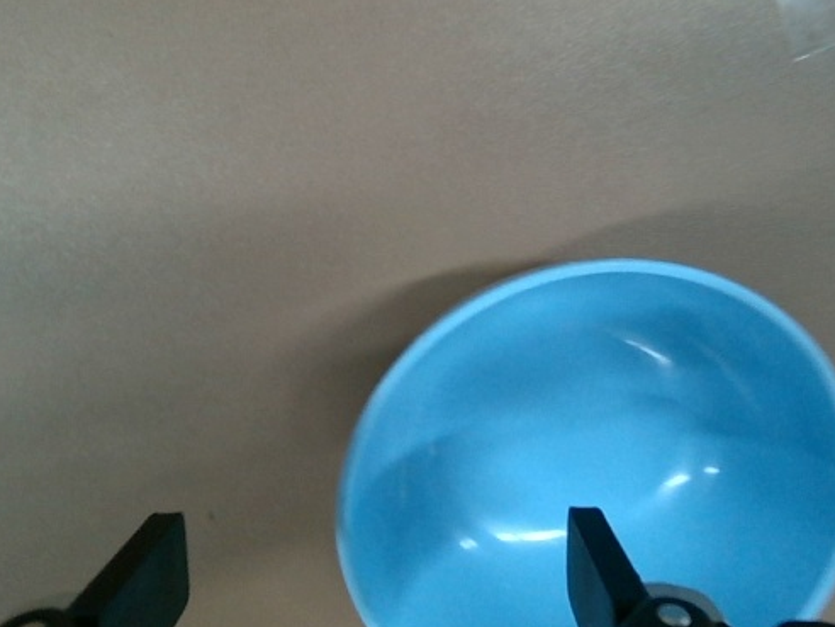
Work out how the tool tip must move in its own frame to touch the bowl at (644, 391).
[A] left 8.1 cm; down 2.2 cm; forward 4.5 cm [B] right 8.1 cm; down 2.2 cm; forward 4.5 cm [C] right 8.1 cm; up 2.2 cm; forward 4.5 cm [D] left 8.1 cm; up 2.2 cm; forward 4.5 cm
[C]
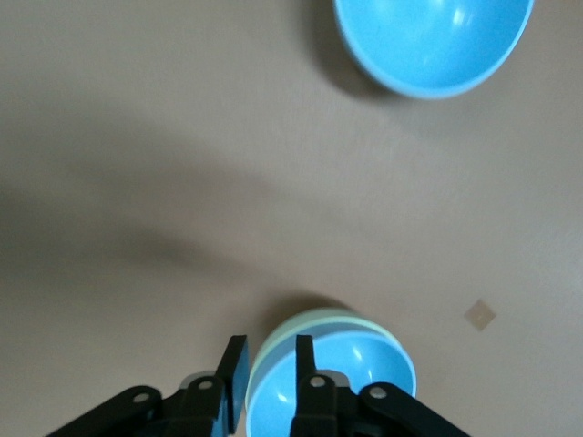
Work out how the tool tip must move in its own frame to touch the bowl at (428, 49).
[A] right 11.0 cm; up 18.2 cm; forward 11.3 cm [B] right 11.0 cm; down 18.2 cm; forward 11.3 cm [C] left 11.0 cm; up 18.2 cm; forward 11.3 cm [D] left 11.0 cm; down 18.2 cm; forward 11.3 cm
[A]
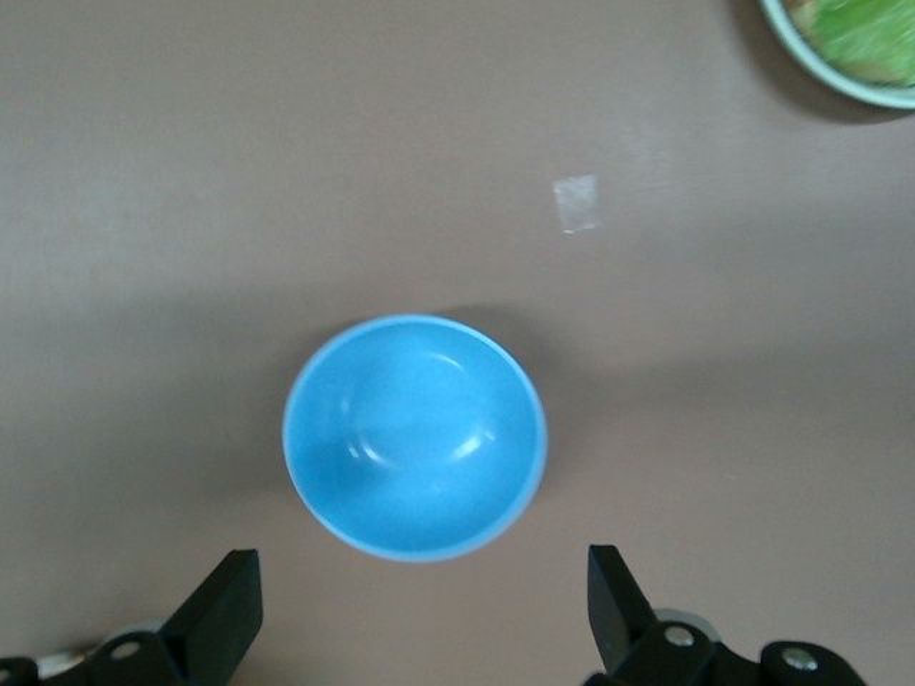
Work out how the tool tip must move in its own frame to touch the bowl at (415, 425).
left 1.8 cm; up 0.2 cm; forward 17.0 cm
